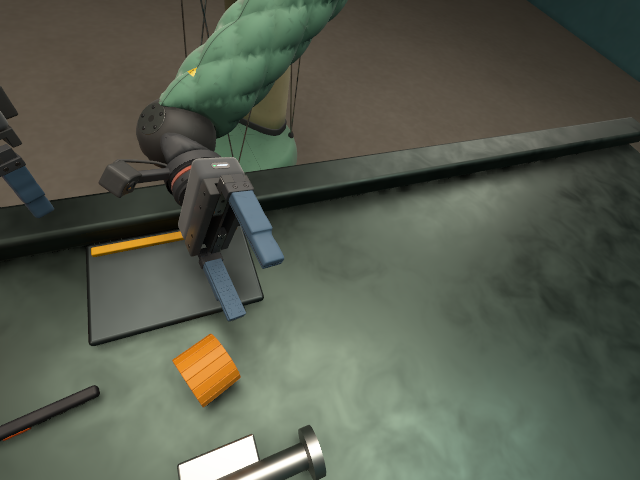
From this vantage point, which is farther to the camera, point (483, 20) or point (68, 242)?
point (483, 20)

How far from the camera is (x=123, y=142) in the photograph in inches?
68.31

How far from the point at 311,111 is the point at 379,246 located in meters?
1.79

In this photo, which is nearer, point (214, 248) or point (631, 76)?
point (214, 248)

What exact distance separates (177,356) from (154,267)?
0.15 metres

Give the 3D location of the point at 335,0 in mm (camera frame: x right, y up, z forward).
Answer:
(17, 269, 380)

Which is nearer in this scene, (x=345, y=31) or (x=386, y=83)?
(x=386, y=83)

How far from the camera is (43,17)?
221.5 centimetres

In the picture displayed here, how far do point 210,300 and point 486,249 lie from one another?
0.49 m

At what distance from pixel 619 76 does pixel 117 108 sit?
174.43 inches

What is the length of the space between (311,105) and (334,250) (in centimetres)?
186.0

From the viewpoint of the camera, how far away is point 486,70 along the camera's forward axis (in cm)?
290.8

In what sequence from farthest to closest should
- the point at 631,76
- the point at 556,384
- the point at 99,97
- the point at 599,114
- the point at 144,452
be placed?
the point at 631,76 > the point at 599,114 > the point at 99,97 > the point at 556,384 > the point at 144,452

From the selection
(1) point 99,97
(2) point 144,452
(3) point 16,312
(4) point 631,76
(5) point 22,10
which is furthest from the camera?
(4) point 631,76

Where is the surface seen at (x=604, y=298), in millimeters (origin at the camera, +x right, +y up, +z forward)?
(509, -105, 604)

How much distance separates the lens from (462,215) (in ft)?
2.16

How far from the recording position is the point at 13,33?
2069 millimetres

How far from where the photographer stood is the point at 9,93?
178.6 centimetres

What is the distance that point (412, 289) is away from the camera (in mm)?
544

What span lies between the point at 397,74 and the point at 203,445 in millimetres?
2784

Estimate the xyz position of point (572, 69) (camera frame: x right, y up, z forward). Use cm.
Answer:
(242.0, 163.4, 323.7)

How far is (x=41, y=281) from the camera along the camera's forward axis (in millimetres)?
450

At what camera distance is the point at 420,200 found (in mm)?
661
